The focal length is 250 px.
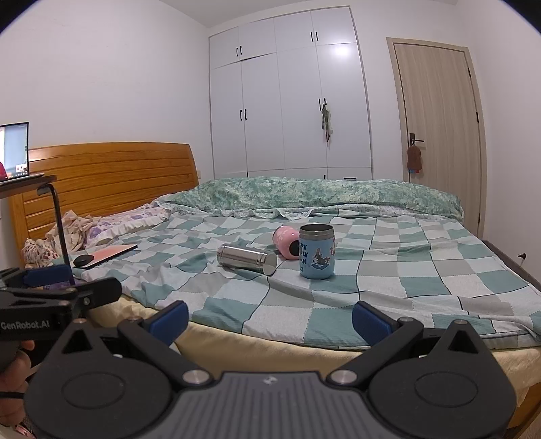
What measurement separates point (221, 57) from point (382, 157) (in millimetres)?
2106

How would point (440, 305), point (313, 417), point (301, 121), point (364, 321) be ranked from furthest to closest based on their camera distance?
point (301, 121) > point (440, 305) > point (364, 321) > point (313, 417)

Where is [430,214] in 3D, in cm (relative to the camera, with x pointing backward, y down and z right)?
(-101.7, -13.8, 74.4)

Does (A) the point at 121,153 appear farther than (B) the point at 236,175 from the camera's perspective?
No

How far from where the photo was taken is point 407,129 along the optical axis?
1886 millimetres

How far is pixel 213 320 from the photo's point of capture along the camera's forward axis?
394mm

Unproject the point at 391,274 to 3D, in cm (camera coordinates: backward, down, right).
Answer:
(-52.4, 7.0, 26.6)

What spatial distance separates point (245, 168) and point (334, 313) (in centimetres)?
241.5

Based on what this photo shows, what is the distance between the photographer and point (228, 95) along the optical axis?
2406 mm

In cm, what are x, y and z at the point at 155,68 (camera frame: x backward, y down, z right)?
(-168.3, -158.9, -106.4)

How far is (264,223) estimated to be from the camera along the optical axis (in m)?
1.124

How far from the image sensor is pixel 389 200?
43.19 inches

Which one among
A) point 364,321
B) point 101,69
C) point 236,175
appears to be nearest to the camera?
point 364,321

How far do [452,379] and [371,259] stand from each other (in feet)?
2.035

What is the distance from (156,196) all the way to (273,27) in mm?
2180

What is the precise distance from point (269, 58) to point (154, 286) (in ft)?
8.547

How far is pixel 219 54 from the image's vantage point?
227.5cm

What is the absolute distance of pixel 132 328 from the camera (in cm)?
7.8

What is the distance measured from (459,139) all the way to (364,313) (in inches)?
99.04

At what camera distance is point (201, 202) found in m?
1.514

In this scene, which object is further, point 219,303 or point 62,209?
point 62,209

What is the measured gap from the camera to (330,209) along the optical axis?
1158 millimetres

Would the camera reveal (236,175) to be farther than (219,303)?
Yes
